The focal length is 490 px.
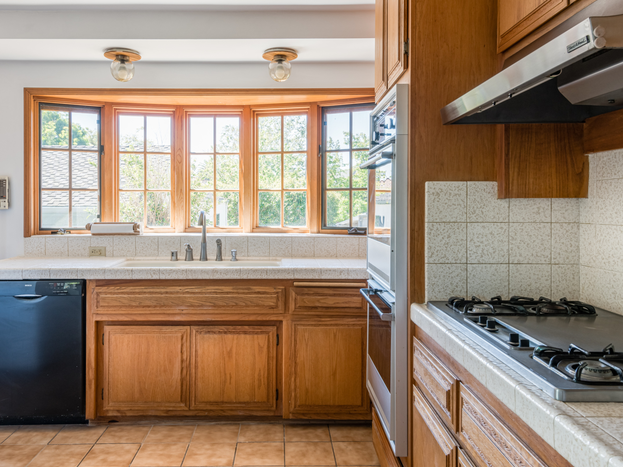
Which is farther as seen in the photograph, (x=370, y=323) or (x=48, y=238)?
(x=48, y=238)

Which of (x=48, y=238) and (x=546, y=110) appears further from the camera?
(x=48, y=238)

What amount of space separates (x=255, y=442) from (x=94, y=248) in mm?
1708

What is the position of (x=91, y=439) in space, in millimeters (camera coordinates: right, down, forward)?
(-1219, 1136, 2679)

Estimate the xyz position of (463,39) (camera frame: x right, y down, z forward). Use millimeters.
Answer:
(571, -735, 1836)

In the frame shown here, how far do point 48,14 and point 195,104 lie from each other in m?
1.10

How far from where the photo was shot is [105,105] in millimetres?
3480

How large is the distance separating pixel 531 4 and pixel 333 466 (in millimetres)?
2174

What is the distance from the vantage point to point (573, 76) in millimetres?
1390

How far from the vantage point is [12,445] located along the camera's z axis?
2.59 meters

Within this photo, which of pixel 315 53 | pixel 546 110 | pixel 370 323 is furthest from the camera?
pixel 315 53

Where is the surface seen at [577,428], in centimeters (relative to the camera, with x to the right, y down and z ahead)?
(45, 33, 87)

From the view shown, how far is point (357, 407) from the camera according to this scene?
9.43 feet

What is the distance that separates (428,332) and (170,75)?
2561mm

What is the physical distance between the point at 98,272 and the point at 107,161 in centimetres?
110

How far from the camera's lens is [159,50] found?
3016 mm

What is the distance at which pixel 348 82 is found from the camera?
10.9 ft

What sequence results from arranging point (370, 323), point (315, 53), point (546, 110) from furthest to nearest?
1. point (315, 53)
2. point (370, 323)
3. point (546, 110)

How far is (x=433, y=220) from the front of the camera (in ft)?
6.15

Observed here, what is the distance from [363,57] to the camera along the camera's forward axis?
3207 mm

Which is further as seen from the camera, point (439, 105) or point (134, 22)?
point (134, 22)

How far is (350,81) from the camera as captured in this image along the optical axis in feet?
10.9

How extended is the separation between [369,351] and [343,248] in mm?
1025
